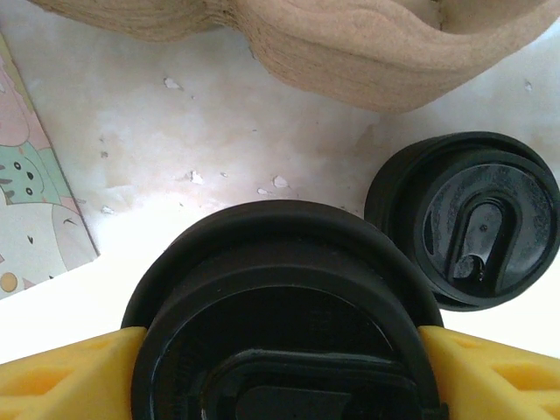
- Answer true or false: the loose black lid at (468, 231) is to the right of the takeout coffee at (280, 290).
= true
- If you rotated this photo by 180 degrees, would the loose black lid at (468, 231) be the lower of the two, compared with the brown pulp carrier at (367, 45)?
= no
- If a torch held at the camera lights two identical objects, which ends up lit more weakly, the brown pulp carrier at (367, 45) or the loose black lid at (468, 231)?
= the loose black lid
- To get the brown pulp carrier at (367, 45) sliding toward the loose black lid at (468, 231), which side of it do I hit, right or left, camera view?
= left
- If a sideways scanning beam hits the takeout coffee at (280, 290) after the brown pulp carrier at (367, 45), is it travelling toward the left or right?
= left
